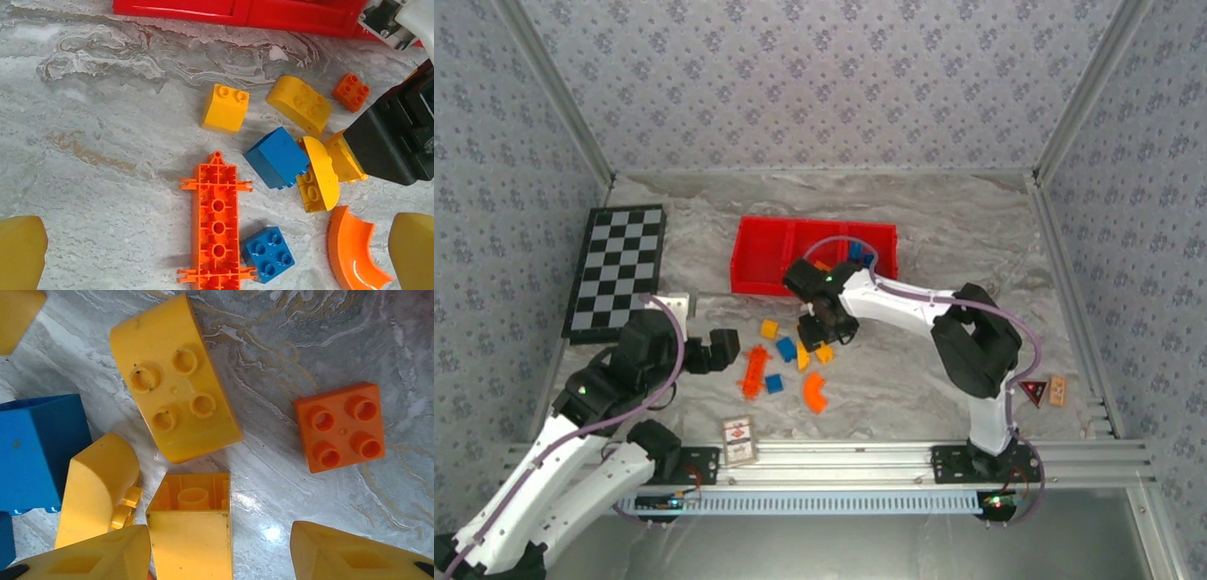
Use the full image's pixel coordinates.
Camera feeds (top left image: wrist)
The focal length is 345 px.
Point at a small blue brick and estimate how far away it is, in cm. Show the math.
Position in the image: (268, 254)
Opposite edges: (247, 266), (286, 243)
Span in the image = √((286 - 247)² + (266 - 243)²) = 45 px
Real span ≈ 3.5 cm
Depth = focal length × real span / span in the image = 345 × 3.5 / 45 = 26.8 cm
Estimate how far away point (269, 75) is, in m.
0.346
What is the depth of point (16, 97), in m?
0.267
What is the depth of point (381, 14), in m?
0.228
